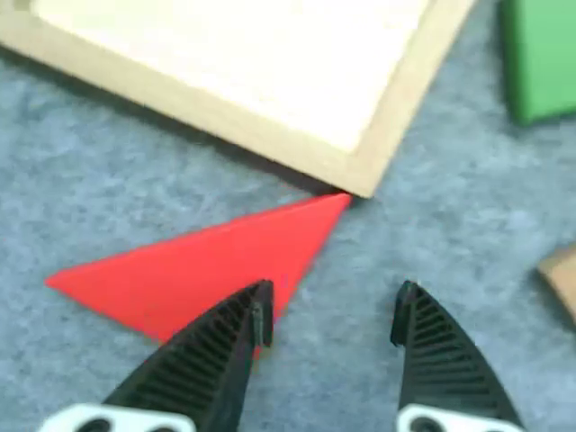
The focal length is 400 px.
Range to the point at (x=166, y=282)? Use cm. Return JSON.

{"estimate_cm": 12.1}

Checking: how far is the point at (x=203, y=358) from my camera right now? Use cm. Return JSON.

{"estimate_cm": 9.1}

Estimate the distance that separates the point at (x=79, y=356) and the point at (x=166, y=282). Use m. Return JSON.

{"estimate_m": 0.047}

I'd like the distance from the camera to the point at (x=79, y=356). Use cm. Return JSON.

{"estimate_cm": 13.7}

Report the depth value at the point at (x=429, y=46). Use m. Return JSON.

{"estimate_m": 0.100}

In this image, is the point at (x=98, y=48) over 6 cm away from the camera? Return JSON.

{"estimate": true}

